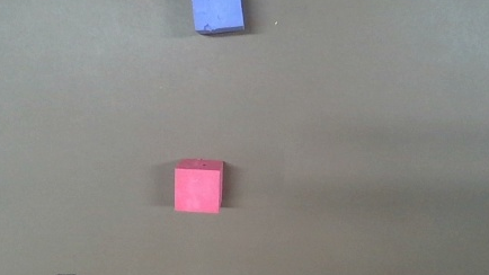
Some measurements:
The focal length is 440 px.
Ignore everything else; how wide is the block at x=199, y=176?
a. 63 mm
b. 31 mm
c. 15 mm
a
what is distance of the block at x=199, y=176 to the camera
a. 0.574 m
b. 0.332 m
a
